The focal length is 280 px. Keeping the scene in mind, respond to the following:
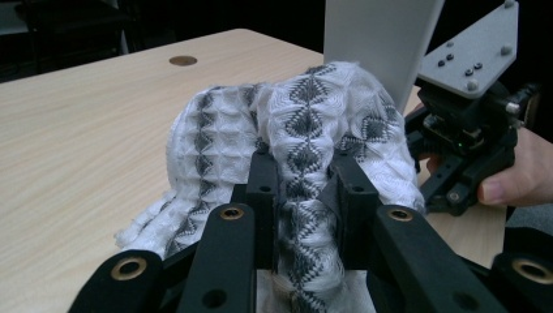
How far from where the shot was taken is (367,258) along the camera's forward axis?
0.079 metres

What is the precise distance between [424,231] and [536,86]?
18.6cm

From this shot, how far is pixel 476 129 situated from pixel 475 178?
3.4 cm

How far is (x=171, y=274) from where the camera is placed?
0.209 feet

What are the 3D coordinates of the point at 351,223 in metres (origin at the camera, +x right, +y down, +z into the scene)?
(0.021, 0.018, 0.077)

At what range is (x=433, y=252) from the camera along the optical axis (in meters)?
0.057

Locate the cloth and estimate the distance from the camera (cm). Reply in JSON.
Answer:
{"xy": [300, 123], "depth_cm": 9.2}

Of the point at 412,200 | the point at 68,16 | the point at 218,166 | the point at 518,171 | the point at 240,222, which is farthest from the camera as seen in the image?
the point at 68,16

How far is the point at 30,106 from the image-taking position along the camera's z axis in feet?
1.143

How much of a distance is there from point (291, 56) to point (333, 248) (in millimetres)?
550

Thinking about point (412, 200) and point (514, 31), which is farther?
point (514, 31)

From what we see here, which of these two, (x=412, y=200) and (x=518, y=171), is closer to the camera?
(x=412, y=200)

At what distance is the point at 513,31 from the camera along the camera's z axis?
0.580 feet

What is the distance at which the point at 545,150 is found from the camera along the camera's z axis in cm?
22.5

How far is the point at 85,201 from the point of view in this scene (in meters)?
0.245

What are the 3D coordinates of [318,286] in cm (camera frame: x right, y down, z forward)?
(1.2, 3.6, 7.7)

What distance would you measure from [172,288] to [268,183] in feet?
0.114

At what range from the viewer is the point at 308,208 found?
0.084 meters
